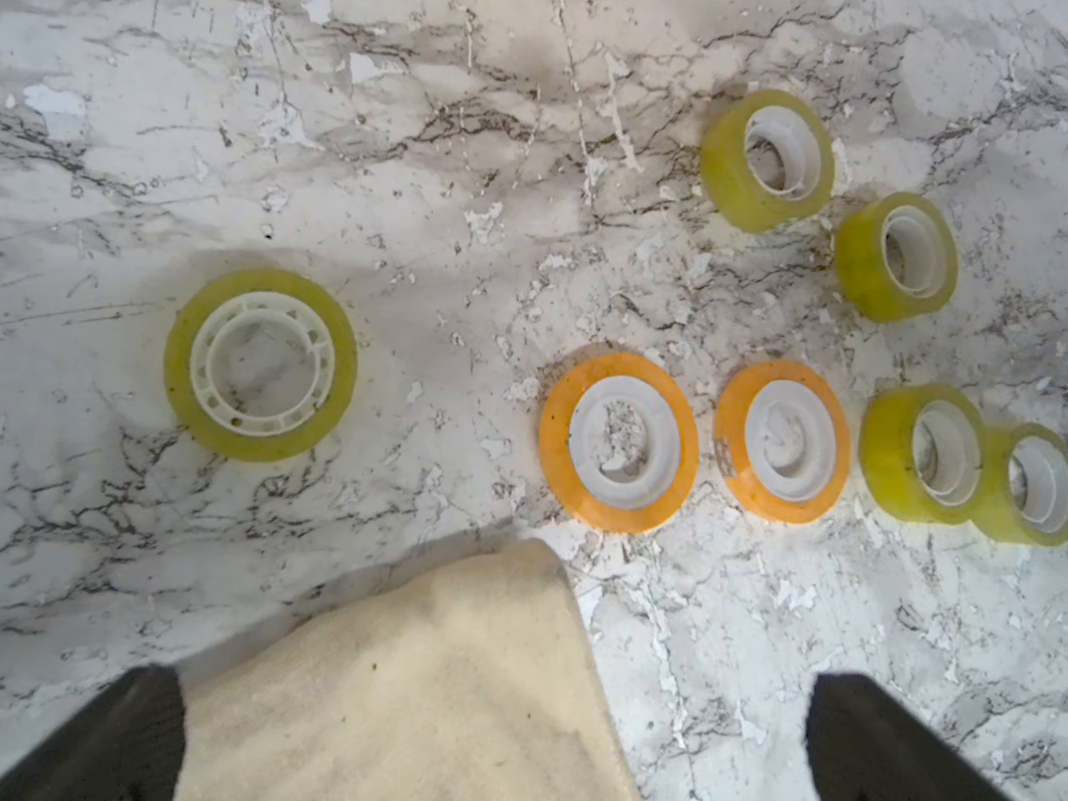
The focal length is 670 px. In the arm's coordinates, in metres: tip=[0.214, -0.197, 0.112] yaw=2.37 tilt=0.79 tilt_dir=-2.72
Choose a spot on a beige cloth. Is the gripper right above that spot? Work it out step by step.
Beige cloth: at (406, 747)
Where the gripper would land: (372, 612)
Error right in the image ~ 0.012 m
Error up in the image ~ -0.033 m
Image right, in the arm's axes = (cos(yaw), sin(yaw)) = (cos(2.37), sin(2.37)) = (-0.717, 0.697)
Image up, in the arm's axes = (-sin(yaw), cos(yaw)) = (-0.697, -0.717)
Move = error right * image right + error up * image up = 0.012 * (-0.717, 0.697) + (-0.033) * (-0.697, -0.717) = (0.014, 0.032) m
Goal = tip + move = (0.214, -0.197) + (0.014, 0.032) = (0.228, -0.165) m
Distance to move = sqrt(0.014**2 + 0.032**2) = 0.035 m
Lined up (within 0.02 m)? 0.035 >= 0.02, so no
